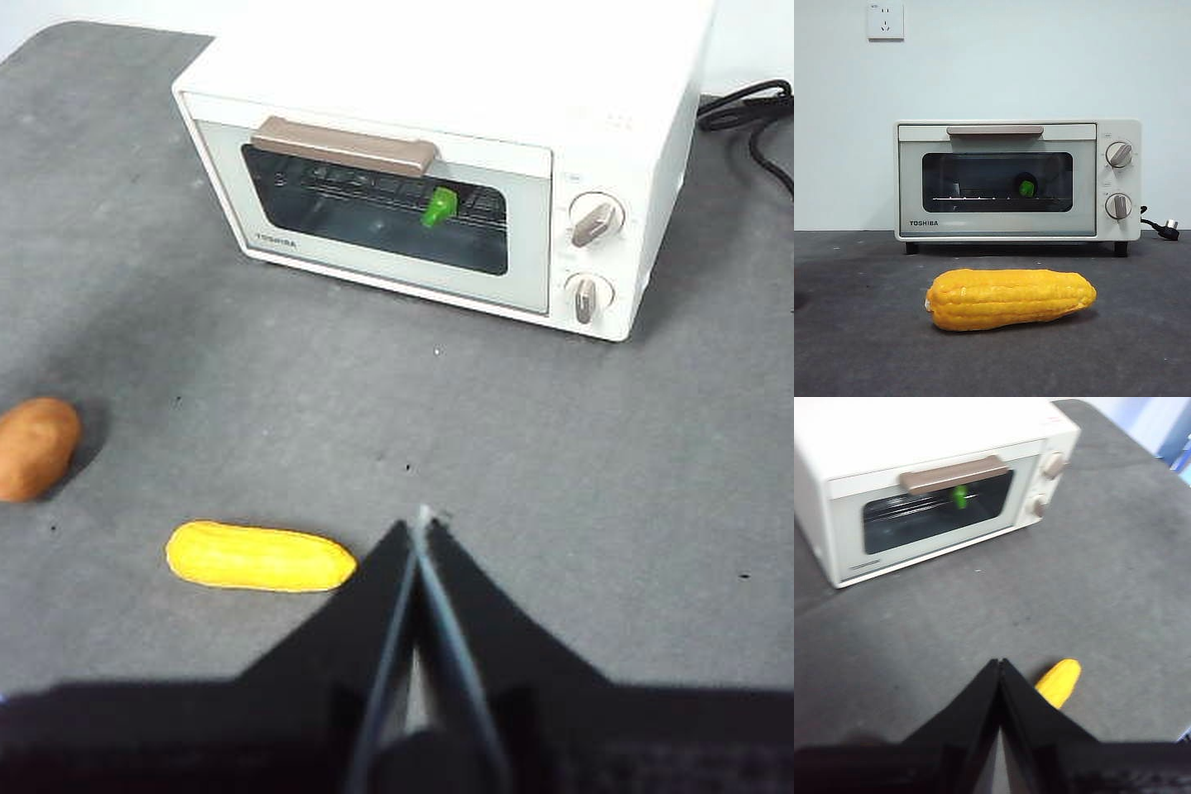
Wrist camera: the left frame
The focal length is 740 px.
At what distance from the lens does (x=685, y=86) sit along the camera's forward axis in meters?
0.487

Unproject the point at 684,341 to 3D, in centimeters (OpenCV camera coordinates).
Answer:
(23.8, -4.6, 61.2)

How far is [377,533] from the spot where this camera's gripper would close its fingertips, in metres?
0.423

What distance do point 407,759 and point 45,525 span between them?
572 millimetres

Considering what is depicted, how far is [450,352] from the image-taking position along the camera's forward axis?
63.8cm

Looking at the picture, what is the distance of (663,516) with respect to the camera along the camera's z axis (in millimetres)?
527

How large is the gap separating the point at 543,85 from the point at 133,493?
431 mm

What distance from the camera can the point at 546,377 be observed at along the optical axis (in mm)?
609

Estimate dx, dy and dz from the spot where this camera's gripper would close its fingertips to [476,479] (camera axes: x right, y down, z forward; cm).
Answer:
(5.6, 3.7, 43.2)

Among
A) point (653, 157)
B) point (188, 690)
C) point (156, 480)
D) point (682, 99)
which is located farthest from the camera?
point (156, 480)

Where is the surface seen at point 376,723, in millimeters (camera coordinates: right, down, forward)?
(-2, 37, 85)

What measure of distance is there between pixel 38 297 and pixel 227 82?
0.323m

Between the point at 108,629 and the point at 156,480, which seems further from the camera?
the point at 156,480

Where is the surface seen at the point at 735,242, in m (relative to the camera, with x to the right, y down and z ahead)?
(0.305, -0.140, 0.666)

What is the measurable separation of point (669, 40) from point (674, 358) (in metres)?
0.237

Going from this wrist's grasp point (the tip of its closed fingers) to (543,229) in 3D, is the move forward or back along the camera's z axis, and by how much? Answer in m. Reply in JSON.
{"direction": "forward", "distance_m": 0.393}

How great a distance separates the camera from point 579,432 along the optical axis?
1.890 ft

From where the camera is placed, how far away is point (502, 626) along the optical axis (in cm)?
9.2

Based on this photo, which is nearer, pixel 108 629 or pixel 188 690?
pixel 188 690

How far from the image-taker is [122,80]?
0.955 m

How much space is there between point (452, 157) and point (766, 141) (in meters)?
0.413

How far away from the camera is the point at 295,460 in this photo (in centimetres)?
59.6

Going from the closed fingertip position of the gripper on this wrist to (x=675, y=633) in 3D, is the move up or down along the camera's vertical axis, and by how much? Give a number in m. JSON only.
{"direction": "down", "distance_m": 0.128}

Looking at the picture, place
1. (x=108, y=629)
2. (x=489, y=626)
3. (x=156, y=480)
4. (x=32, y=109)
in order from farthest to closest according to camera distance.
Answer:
(x=32, y=109) → (x=156, y=480) → (x=108, y=629) → (x=489, y=626)

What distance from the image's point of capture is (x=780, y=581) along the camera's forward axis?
49.1cm

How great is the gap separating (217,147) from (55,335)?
9.86 inches

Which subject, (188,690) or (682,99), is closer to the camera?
(188,690)
